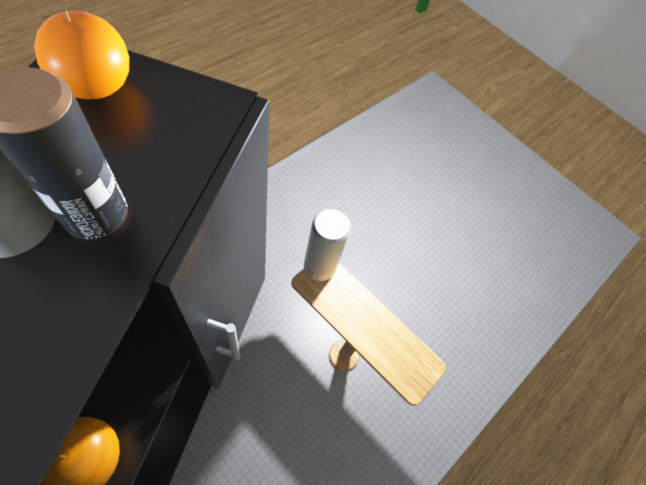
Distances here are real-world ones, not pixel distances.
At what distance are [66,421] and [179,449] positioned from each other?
1.575 ft

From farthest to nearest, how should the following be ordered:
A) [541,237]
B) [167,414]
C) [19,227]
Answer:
[541,237] > [167,414] > [19,227]

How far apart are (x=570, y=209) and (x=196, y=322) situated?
3.259 ft

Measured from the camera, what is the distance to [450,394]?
0.819 metres

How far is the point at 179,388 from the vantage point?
757mm

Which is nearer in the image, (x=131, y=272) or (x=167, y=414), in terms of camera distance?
(x=131, y=272)

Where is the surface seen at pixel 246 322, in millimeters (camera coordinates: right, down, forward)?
(-148, 155, 829)

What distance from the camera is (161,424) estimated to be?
72.6 centimetres

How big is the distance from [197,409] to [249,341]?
14.7 centimetres

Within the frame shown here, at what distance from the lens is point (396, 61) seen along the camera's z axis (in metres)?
2.395

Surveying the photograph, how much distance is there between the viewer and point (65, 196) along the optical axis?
0.983ft

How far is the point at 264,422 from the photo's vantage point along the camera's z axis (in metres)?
0.754

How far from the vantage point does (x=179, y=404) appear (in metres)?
0.745

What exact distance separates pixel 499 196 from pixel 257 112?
0.805m

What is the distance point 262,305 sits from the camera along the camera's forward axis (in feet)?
2.804

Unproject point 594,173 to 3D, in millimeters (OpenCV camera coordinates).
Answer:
(1389, -353, 2180)

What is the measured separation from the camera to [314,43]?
7.807 feet

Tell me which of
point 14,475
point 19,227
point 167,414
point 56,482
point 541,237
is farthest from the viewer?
point 541,237

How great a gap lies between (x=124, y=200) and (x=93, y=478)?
28.6cm

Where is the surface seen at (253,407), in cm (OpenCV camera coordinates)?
(-12.5, 29.5, 76.3)

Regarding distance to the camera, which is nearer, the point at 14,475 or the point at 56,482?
the point at 14,475

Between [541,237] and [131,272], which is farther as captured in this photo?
[541,237]

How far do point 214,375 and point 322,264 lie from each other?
10.06 inches
